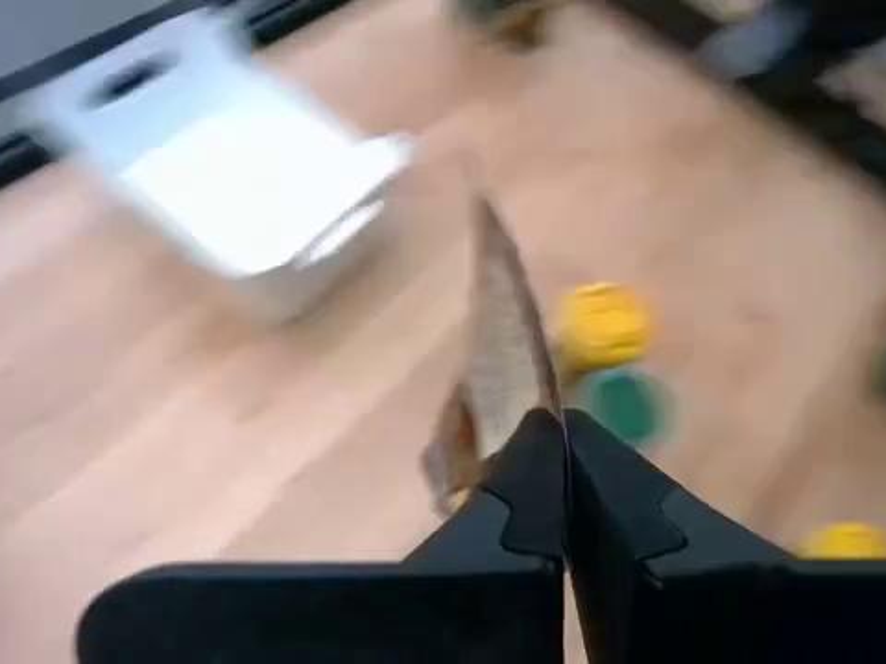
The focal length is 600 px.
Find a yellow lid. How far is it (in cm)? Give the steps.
Position in the image: (604, 312)
Endpoints: (563, 325), (648, 325)
Size in the image = 648 - 563 = 85 px
Real size ≈ 4.7 cm
Depth = focal length · real size / size in the image = 600 · 4.7 / 85 = 33.2 cm
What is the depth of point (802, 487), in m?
0.419
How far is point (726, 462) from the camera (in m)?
0.419
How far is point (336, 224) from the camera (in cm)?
36.2
